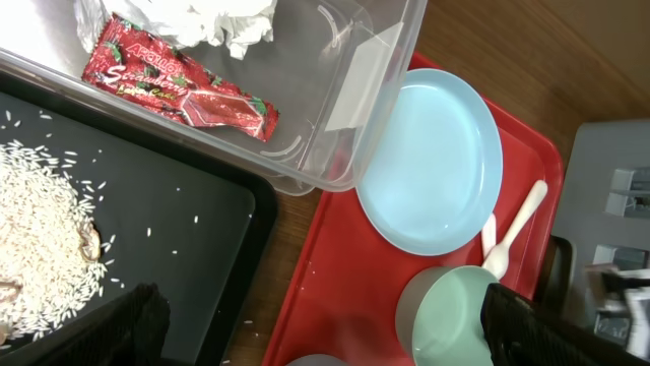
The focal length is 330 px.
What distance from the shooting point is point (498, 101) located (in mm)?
388

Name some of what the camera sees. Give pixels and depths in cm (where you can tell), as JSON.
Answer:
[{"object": "clear tub", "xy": [345, 153]}, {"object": "red wrapper", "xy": [179, 92], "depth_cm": 24.4}, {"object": "black tray", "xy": [193, 203], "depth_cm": 26.0}, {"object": "pale blue plate", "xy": [432, 162], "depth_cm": 34.6}, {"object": "white napkin", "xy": [219, 20], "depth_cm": 24.2}]

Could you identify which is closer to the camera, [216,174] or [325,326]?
[216,174]

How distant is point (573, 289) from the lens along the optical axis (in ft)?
1.27

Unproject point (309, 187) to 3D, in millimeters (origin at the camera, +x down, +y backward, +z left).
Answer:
(3, -290, 14)

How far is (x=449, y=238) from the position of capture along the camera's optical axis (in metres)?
0.34

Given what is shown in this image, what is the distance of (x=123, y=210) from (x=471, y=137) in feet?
1.11

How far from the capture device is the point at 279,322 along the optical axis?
28.6 cm

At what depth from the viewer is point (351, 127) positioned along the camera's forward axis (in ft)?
0.75

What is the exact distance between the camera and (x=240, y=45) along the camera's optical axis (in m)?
0.26

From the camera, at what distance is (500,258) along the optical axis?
366 mm

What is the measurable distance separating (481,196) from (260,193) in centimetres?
24.2

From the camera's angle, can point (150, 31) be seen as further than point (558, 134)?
No

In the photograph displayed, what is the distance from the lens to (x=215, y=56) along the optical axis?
26.3cm

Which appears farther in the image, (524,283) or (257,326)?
(524,283)

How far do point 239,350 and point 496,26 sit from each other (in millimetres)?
440

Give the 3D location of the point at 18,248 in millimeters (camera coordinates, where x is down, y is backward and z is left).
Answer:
(43, -218, 205)

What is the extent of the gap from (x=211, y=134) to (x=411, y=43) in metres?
0.16
